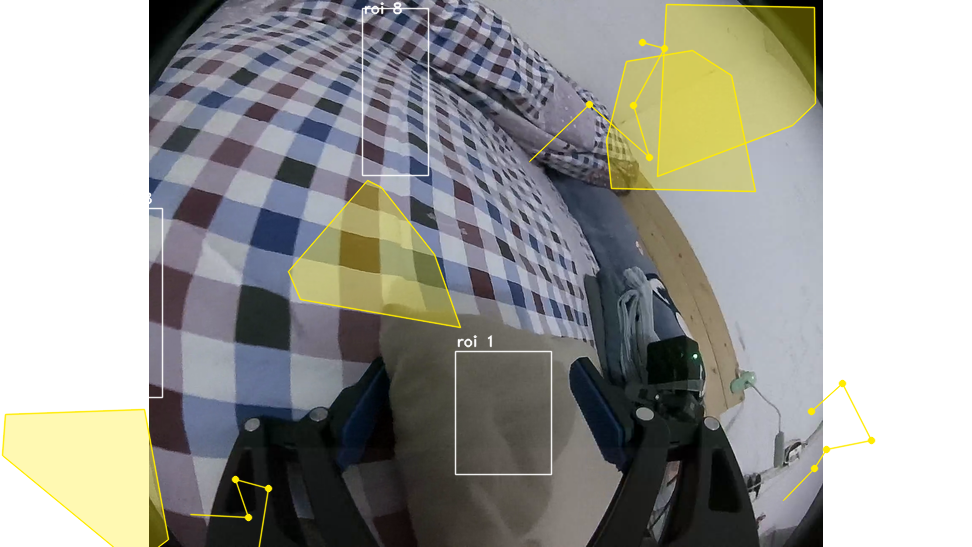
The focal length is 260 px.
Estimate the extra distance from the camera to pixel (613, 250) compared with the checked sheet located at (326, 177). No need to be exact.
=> Roughly 65 cm.
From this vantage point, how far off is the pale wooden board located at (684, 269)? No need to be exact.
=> Roughly 84 cm.
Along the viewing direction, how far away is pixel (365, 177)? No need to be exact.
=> Roughly 16 cm.
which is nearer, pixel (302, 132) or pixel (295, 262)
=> Pixel (295, 262).
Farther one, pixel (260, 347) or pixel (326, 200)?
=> Pixel (326, 200).
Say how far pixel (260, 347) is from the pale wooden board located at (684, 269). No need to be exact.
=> Roughly 122 cm.
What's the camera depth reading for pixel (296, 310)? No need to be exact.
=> Roughly 9 cm.
